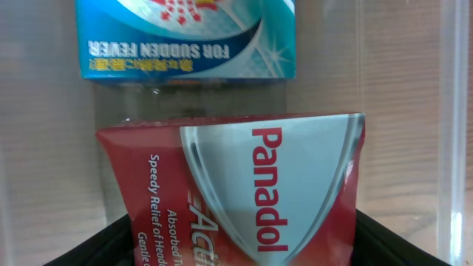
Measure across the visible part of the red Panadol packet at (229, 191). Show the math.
Actual span ≈ 6.8 cm
Edge pixels: (122, 194), (355, 189)
Apparent span = √((355 − 122)² + (194 − 189)²) = 233 px
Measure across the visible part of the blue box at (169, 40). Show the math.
Actual span ≈ 10.1 cm
Edge pixels: (79, 40), (295, 40)
Apparent span = 295 − 79 = 216 px
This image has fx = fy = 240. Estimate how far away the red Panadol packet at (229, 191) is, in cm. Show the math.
Depth = focal length × actual span / apparent span = 240 × 6.8 / 233 = 7.0 cm
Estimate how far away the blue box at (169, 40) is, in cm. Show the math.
Depth = focal length × actual span / apparent span = 240 × 10.1 / 216 = 11.2 cm
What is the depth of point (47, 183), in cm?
13.2
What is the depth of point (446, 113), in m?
0.180
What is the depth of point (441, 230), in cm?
18.7
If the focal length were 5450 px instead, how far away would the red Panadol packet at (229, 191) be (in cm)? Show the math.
Depth = focal length × actual span / apparent span = 5450 × 6.8 / 233 = 159.1 cm
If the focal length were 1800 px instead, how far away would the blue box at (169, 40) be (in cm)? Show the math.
Depth = focal length × actual span / apparent span = 1800 × 10.1 / 216 = 84.2 cm
